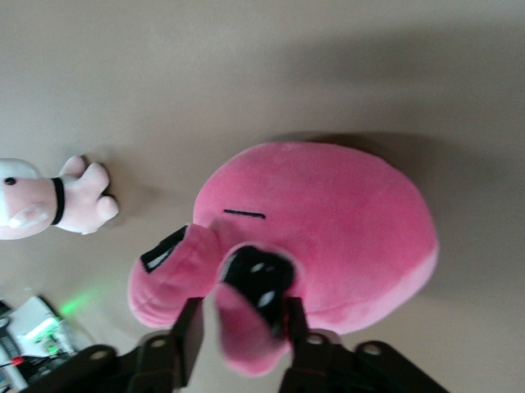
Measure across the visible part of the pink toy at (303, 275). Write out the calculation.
Actual size ≈ 14.3 cm
Edge pixels: (202, 187), (362, 327)
Apparent size = √((362 - 202)² + (327 - 187)²) = 213 px
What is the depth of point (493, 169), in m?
0.226
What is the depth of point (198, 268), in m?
0.183
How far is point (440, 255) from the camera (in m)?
0.273
